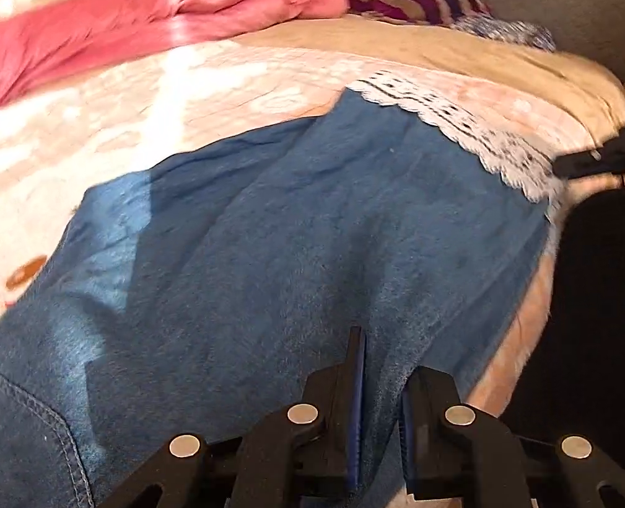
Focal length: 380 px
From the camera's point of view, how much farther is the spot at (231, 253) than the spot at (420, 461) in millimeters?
The difference in camera distance, the spot at (231, 253) minus the spot at (420, 461), is 105 millimeters.
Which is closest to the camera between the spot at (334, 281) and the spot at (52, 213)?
Between the spot at (334, 281) and the spot at (52, 213), the one that comes first in depth is the spot at (334, 281).
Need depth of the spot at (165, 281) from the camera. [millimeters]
The camera sees the spot at (165, 281) at a depth of 162 millimeters.
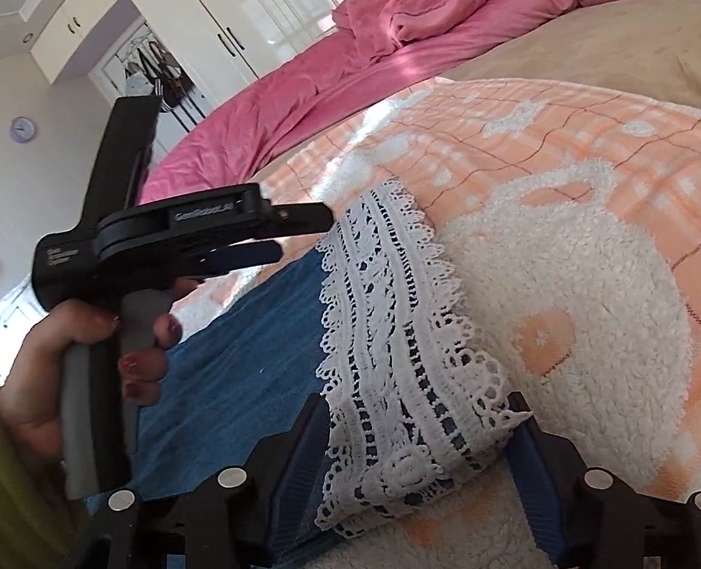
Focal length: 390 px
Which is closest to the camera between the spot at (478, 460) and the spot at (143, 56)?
Between the spot at (478, 460) and the spot at (143, 56), the one that comes first in depth is the spot at (478, 460).
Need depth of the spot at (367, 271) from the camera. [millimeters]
The camera sees the spot at (367, 271) at a depth of 191 millimeters.
